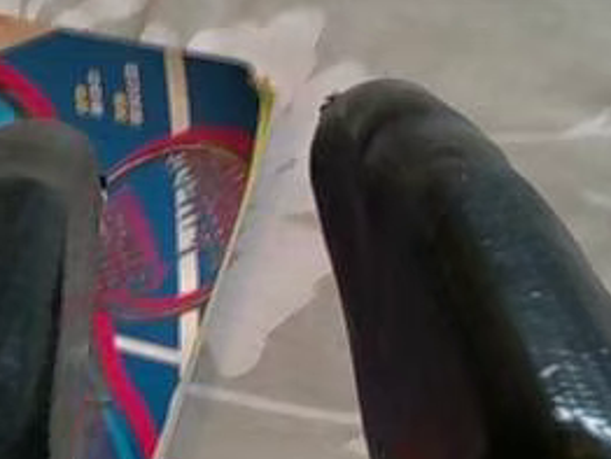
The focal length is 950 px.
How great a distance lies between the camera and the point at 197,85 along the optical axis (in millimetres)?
234

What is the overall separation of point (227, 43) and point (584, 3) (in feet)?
0.319

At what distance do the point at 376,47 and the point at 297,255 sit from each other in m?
0.065

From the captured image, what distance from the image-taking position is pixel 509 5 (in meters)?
0.267

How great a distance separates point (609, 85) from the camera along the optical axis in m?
0.259

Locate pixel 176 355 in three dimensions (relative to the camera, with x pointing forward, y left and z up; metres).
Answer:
(0.216, 0.031, -0.030)

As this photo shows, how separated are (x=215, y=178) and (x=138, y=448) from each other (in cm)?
6.7

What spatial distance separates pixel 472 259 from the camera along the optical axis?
0.071 meters

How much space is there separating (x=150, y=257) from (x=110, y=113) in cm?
4.0

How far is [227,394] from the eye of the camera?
8.69 inches

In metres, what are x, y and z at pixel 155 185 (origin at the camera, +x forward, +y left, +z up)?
(0.229, 0.038, 0.011)

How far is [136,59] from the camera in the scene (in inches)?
9.37

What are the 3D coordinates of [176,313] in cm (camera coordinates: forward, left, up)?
(22.0, 3.1, -2.0)

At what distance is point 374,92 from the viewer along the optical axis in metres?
0.103

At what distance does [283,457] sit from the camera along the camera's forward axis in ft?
0.708

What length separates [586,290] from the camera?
0.237 ft

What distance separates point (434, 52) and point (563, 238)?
0.634 feet
